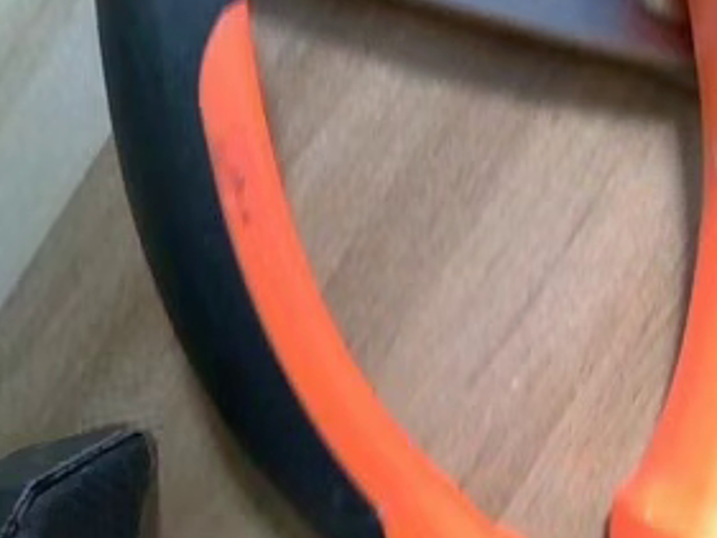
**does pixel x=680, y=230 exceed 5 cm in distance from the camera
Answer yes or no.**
yes

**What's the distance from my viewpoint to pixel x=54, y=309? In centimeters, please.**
Roughly 10.2 cm from the viewpoint.

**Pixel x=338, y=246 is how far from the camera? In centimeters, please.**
It's 10.8 cm away.

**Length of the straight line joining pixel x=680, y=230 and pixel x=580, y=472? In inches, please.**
Best guess: 1.2 in.

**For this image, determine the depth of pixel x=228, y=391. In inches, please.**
3.7 in or so.

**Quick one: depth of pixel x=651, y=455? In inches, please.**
Roughly 4.1 in.

